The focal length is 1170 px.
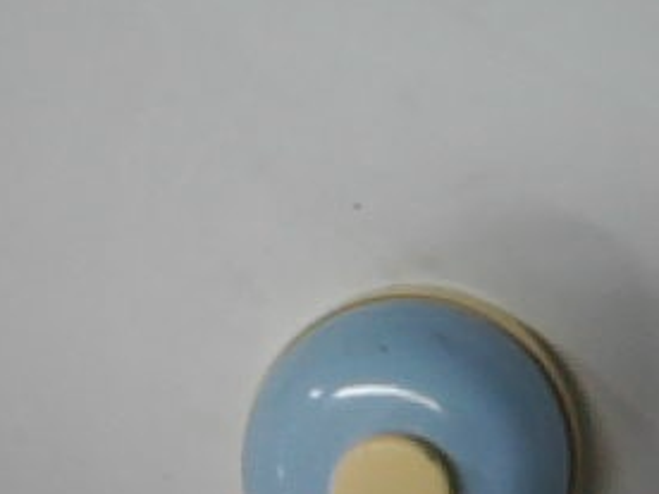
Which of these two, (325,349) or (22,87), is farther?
(22,87)

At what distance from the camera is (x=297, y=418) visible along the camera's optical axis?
198mm

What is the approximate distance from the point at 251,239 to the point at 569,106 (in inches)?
2.64

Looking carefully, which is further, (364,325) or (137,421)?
(137,421)

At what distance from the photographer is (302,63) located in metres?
0.235

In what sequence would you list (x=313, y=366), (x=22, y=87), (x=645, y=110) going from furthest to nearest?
(x=22, y=87)
(x=645, y=110)
(x=313, y=366)

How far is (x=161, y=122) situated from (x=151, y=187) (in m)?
0.013

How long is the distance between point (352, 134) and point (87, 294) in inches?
2.43

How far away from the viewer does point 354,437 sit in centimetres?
19.1

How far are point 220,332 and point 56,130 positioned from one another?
0.169ft

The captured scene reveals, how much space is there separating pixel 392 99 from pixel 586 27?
3.9 centimetres

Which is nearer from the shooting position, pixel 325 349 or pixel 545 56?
pixel 325 349

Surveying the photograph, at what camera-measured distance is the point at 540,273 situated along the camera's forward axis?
22.5 centimetres

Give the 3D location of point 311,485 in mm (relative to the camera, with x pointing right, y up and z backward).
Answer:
(-3, -40, -194)

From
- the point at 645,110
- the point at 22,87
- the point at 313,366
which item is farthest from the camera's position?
the point at 22,87

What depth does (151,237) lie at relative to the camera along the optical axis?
0.238 meters

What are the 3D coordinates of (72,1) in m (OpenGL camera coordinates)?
(-0.050, 0.048, -0.243)

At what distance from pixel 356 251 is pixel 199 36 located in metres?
0.052

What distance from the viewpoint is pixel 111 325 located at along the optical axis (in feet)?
0.784

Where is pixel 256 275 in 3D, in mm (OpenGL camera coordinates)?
(-14, -6, -235)

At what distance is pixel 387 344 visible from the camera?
199 mm

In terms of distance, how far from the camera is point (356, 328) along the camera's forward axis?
0.203m

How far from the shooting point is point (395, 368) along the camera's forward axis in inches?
7.72
